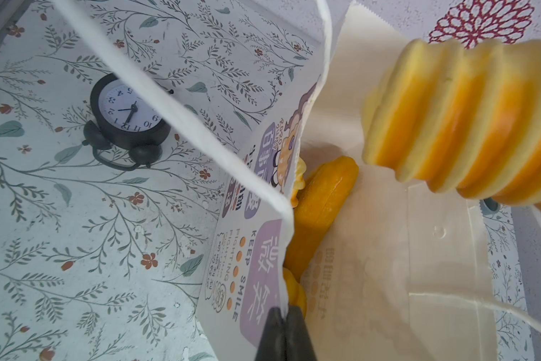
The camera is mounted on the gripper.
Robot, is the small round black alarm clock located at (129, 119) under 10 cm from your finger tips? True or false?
false
